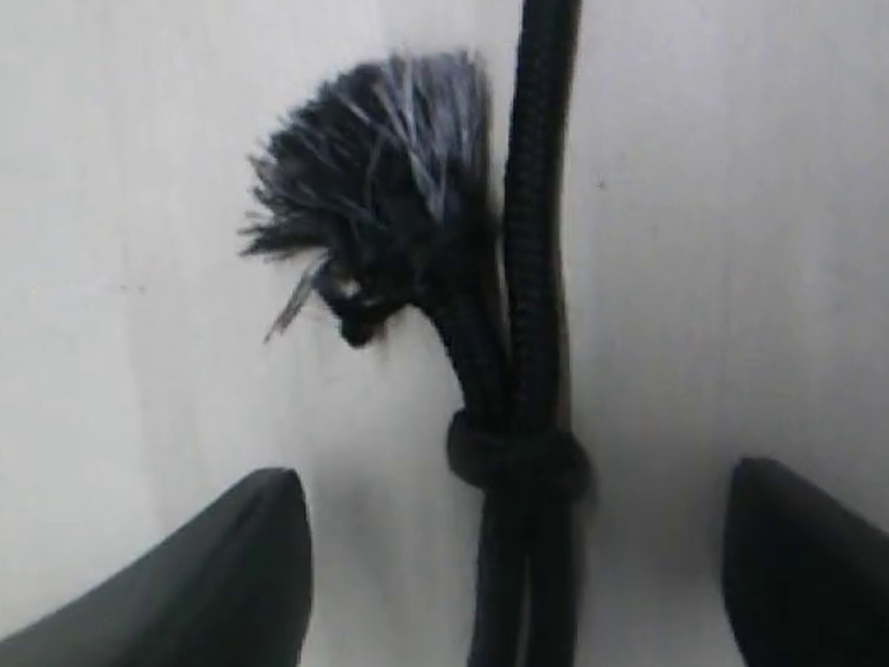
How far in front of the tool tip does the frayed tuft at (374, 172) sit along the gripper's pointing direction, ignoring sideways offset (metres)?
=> 0.014
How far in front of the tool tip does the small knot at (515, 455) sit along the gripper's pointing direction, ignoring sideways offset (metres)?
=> 0.006
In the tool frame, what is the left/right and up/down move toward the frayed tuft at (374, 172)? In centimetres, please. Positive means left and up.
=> (2.1, 5.3)
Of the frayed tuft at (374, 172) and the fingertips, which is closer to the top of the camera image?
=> the frayed tuft at (374, 172)
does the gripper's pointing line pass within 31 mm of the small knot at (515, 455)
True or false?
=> true
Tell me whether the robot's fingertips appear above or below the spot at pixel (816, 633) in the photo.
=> above
